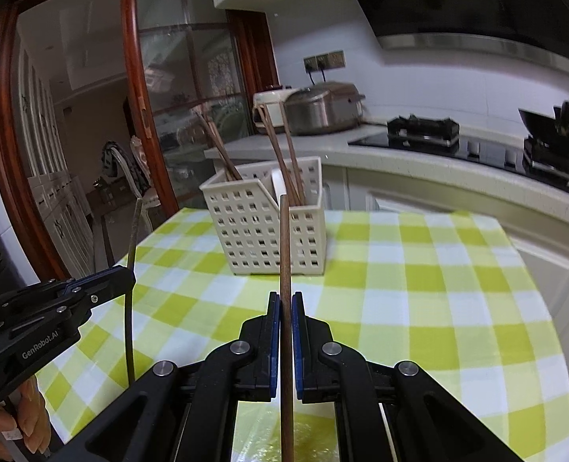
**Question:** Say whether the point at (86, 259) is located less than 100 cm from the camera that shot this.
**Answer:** No

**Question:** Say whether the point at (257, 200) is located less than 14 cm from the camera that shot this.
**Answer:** No

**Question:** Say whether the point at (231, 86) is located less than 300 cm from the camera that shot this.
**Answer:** Yes

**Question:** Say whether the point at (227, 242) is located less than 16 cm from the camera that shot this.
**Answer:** No

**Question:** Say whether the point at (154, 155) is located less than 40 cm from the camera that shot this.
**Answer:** No

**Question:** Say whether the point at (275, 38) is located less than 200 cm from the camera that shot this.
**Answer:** Yes

